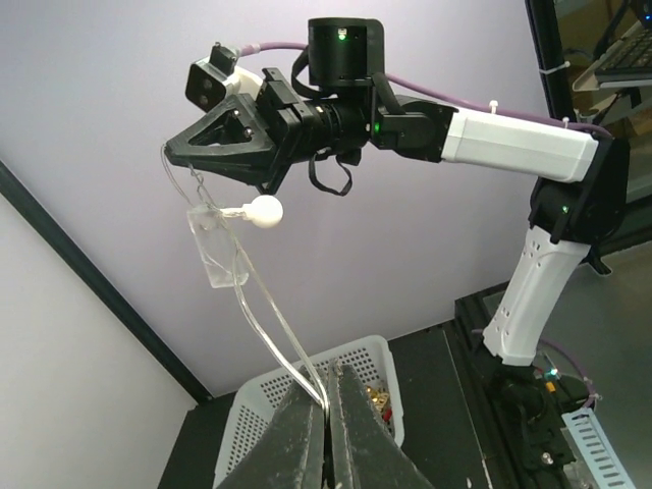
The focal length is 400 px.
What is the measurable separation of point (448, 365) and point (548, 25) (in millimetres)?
622

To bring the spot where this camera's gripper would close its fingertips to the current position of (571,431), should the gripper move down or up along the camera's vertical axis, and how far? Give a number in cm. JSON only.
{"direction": "down", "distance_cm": 24.2}

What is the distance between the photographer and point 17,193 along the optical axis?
2.681ft

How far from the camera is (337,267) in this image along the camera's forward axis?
891 millimetres

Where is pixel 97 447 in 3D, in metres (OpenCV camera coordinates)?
(-0.458, 0.399, 0.786)

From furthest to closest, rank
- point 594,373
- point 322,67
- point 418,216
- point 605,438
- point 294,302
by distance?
point 294,302, point 418,216, point 594,373, point 605,438, point 322,67

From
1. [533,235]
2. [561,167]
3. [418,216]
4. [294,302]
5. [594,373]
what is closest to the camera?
[561,167]

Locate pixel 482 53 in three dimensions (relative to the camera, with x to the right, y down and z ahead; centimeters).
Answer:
(26.5, -33.2, 67.6)

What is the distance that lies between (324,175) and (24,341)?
2.123ft

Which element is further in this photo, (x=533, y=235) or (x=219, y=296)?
(x=219, y=296)

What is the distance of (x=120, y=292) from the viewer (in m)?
0.958

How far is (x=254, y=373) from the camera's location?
1062mm

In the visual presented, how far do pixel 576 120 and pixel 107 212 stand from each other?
0.939 meters

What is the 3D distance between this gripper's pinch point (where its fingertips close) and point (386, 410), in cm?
72.0

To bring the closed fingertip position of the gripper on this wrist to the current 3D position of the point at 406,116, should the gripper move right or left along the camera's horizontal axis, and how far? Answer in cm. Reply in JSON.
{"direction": "right", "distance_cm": 7.6}

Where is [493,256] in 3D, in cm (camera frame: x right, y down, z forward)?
(36.3, 1.9, 86.7)

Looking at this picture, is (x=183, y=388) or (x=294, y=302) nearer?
(x=294, y=302)

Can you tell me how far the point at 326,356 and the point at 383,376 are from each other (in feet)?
0.404

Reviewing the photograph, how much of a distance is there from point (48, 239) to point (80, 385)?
32.2 centimetres

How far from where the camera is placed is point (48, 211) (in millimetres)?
862

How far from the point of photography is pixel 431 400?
2.461 ft

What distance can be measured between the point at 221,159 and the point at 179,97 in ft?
1.654

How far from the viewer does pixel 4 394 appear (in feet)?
2.209

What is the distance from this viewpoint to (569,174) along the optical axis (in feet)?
1.458

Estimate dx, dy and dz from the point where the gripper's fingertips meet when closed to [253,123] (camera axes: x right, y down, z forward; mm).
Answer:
(-62, -136, 235)

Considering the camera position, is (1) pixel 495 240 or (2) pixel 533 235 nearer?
(2) pixel 533 235

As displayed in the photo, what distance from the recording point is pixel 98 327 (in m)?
0.896
